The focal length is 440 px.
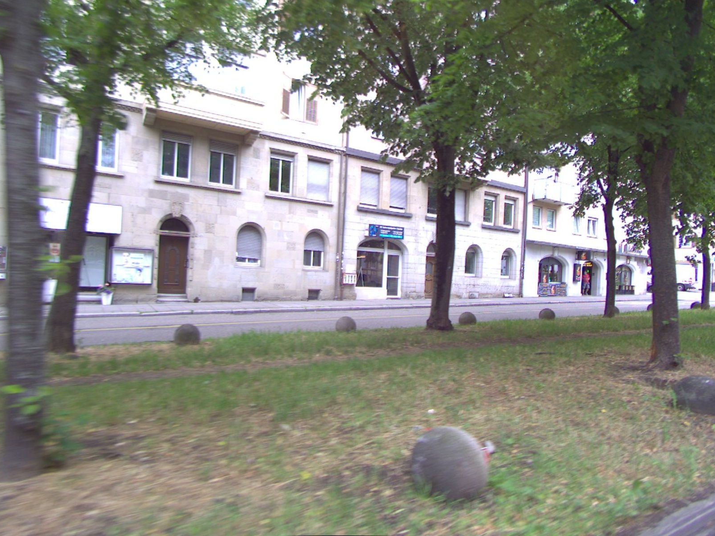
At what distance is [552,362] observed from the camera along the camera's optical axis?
247 inches

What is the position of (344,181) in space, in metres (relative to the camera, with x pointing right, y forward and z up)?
(-0.63, 20.88, 3.96)

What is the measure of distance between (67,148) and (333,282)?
1153 cm

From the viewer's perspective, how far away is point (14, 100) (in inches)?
86.5

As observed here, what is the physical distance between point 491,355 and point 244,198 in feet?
46.3

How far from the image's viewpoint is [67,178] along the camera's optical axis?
1482 cm

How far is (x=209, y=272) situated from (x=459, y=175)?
35.9 feet

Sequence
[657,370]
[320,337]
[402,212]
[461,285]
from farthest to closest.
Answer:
[461,285]
[402,212]
[320,337]
[657,370]

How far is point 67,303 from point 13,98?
15009 millimetres

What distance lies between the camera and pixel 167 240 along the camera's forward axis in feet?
56.0

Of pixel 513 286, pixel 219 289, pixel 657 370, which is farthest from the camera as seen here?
pixel 513 286

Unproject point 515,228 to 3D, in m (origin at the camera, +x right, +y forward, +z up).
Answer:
(9.87, 28.03, 2.42)

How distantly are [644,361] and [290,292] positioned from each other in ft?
49.0

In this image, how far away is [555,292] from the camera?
1162 inches

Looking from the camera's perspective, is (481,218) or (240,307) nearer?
(240,307)

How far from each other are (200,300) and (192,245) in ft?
7.04

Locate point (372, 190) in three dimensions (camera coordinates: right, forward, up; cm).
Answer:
(73, 2206, 371)

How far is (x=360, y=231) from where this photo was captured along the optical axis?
21442 millimetres

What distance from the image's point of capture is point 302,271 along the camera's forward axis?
1977 centimetres

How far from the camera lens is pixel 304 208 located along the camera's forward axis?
19.8 meters

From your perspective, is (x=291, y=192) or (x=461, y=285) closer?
(x=291, y=192)

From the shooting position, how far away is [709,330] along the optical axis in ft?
34.2

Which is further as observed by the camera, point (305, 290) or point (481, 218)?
point (481, 218)
